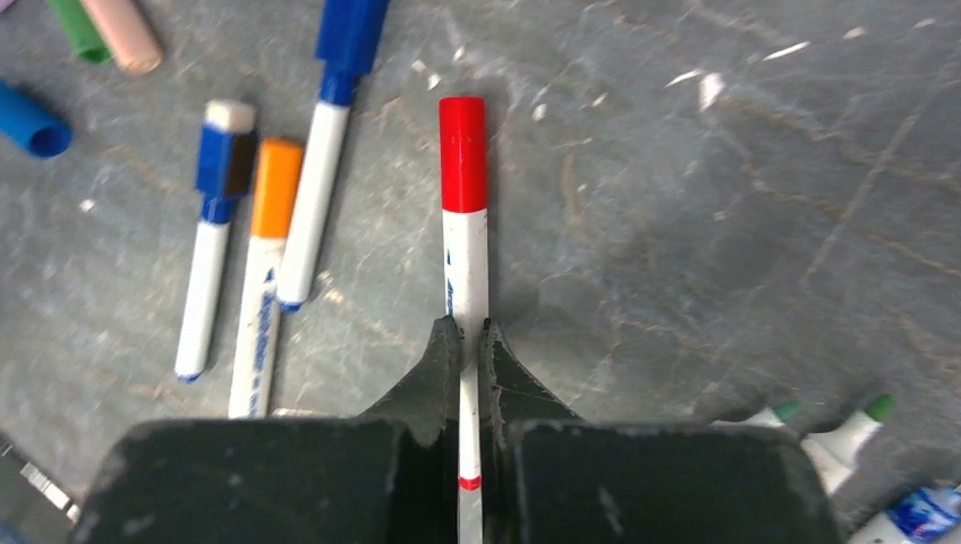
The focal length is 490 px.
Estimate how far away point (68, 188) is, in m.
0.190
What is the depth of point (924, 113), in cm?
10.9
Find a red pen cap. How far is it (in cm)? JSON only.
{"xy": [461, 108], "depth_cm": 12.6}
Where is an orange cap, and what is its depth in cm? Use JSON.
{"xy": [281, 153], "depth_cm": 14.9}
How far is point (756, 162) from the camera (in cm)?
12.1
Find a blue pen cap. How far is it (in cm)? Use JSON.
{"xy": [228, 136], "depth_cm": 14.8}
